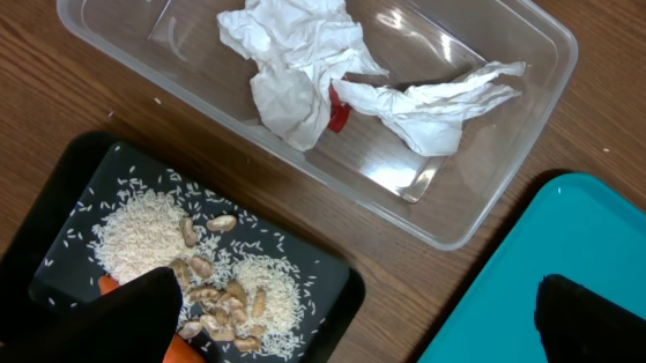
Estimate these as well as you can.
the black tray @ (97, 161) lateral offset from the gripper axis (cm)	23.0 to the left
measured depth of the black tray (cm)	32.6
